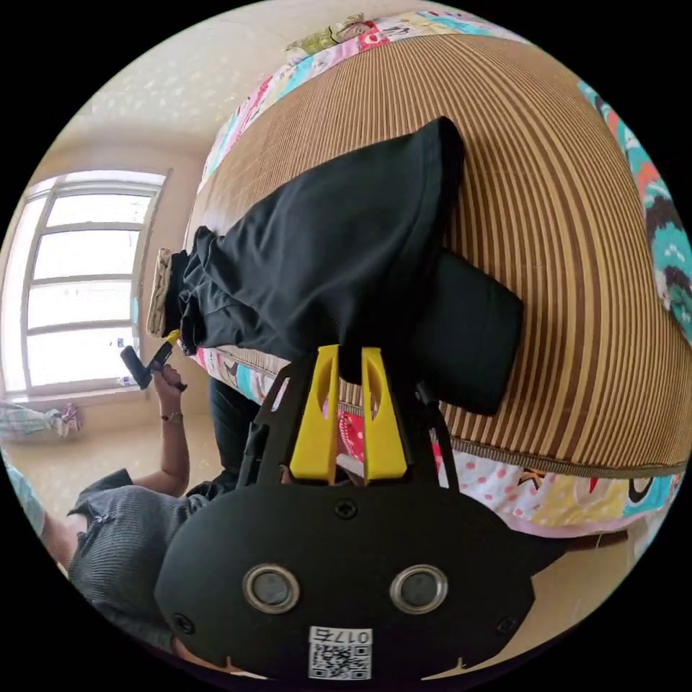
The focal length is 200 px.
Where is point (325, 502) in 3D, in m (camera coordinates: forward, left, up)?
(0.045, 0.005, -0.039)

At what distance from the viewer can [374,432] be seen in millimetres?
71

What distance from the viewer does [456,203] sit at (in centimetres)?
13.7

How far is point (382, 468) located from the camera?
60mm

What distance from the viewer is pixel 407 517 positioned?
41 mm

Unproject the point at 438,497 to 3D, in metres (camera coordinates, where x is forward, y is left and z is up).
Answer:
(0.044, -0.026, -0.040)

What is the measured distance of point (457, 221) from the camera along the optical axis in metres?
0.139

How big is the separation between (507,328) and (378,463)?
0.119 metres

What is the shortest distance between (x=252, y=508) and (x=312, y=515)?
0.055ft

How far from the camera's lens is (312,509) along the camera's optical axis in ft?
0.143

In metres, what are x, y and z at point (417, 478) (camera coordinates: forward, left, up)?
(0.056, -0.023, -0.040)

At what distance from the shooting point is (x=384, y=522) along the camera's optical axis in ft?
0.132

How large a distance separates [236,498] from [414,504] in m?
0.050

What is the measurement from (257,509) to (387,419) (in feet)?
0.180

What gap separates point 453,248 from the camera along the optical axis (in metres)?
0.146

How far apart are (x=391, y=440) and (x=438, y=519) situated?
0.106 feet

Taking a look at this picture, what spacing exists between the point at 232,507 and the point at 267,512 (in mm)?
11

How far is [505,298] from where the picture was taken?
110 millimetres
